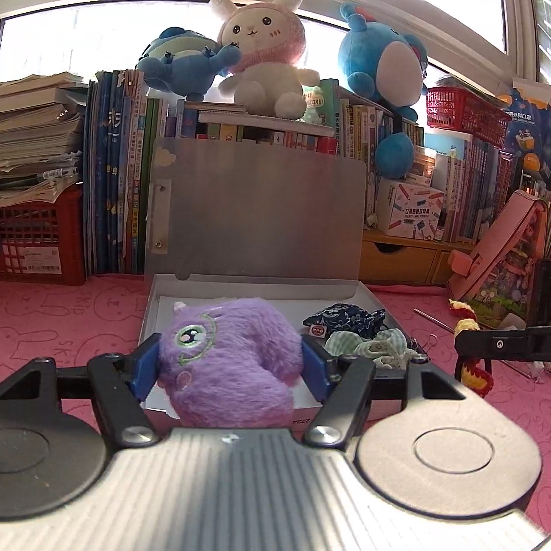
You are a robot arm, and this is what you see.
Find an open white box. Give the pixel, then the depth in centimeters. 368,297, 42.2 centimetres
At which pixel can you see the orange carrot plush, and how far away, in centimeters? I don't see the orange carrot plush anywhere in the frame.
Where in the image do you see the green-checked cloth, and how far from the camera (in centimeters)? 368,348, 26.0 centimetres
